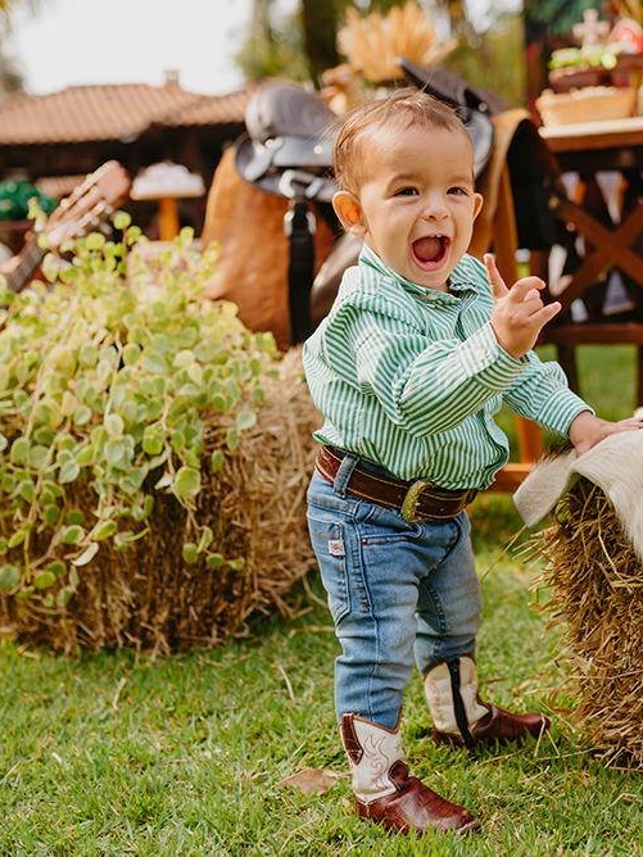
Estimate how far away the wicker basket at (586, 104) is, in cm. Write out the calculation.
Endpoints: (537, 110), (636, 99)
Actual span ~ 34.9 cm
Span in the image = sqrt((636 - 537)**2 + (110 - 99)**2) = 100 px
Focal length ~ 1100 px
Depth = focal length * actual span / span in the image = 1100 * 34.9 / 100 = 383.9 cm
